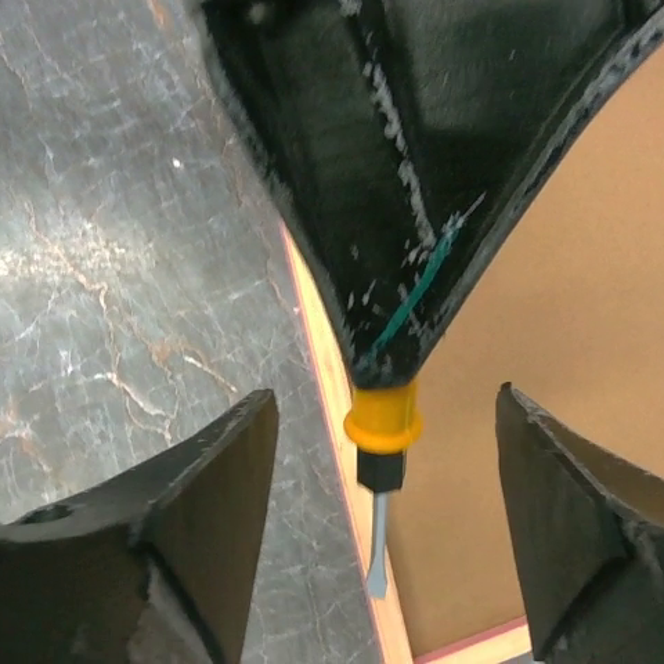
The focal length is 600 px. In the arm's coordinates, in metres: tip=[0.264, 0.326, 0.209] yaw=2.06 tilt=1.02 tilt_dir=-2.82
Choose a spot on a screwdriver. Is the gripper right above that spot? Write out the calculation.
Screwdriver: at (385, 425)
Spot straight below the gripper: (386, 401)
Error right in the picture ≈ -0.003 m
Error up in the picture ≈ -0.005 m
Picture right, in the arm's axes = (cos(yaw), sin(yaw)) = (cos(2.06), sin(2.06)) = (-0.470, 0.883)
Picture up, in the arm's axes = (-sin(yaw), cos(yaw)) = (-0.883, -0.470)
Move = error right × picture right + error up × picture up = -0.003 × (-0.470, 0.883) + (-0.005) × (-0.883, -0.470) = (0.006, 0.000) m
New position = tip + move = (0.264, 0.326) + (0.006, 0.000) = (0.270, 0.326) m
Length of the move = √(0.006² + 0.000²) = 0.006 m
Lined up (within 0.02 m)? 0.006 < 0.02, so yes
